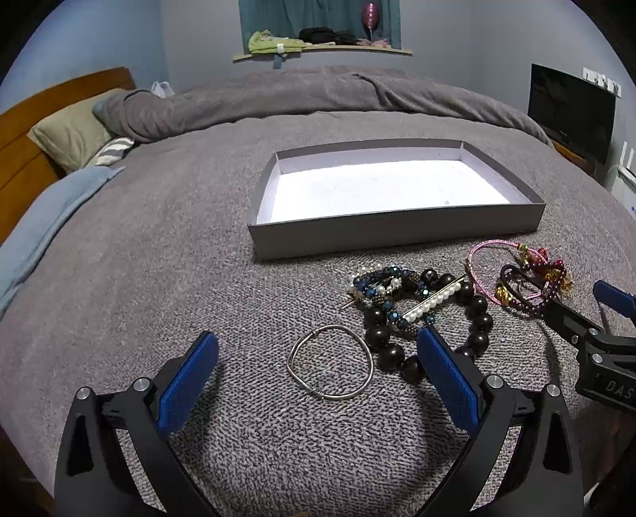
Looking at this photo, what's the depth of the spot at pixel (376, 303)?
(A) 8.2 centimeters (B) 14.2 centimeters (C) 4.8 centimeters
B
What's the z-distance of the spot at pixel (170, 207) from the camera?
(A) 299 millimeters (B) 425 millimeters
A
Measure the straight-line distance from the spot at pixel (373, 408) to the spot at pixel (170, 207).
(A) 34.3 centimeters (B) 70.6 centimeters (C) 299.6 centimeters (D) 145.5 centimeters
A
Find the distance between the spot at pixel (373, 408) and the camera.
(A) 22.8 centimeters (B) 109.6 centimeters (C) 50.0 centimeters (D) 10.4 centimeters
D
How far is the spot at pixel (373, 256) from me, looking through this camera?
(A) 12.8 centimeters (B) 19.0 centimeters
B
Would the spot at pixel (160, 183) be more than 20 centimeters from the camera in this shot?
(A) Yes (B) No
A
